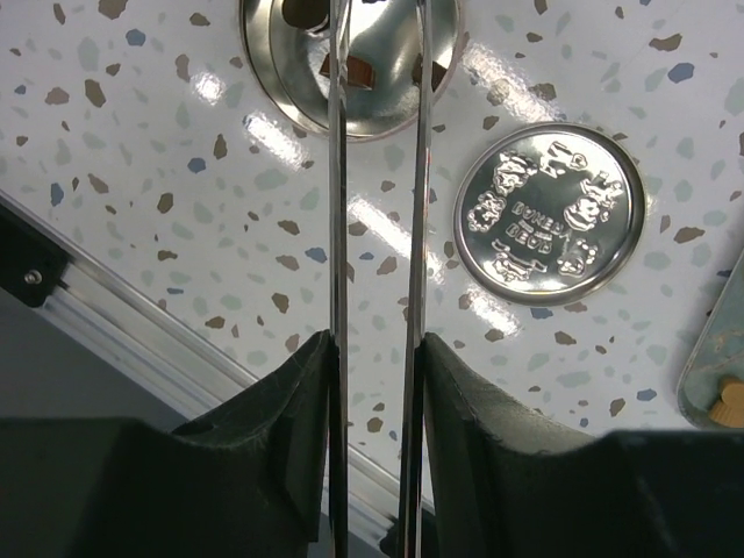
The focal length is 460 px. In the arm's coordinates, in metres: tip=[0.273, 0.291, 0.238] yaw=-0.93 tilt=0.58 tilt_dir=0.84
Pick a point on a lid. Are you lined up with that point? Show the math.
Lid: at (551, 208)
Where the gripper would land: (416, 223)
Error right in the picture ≈ 0.102 m
Error up in the picture ≈ 0.014 m
Picture right, in the arm's axes = (cos(yaw), sin(yaw)) = (cos(-0.93), sin(-0.93)) = (0.598, -0.802)
Picture up, in the arm's axes = (-sin(yaw), cos(yaw)) = (0.802, 0.598)
Move = error right × picture right + error up × picture up = 0.102 × (0.598, -0.802) + 0.014 × (0.802, 0.598) = (0.072, -0.073) m
Goal = tip + move = (0.273, 0.291) + (0.072, -0.073) = (0.345, 0.218) m
Distance to move = √(0.072² + (-0.073)²) = 0.103 m
Lined up (within 0.02 m)? 0.103 ≥ 0.02, so no
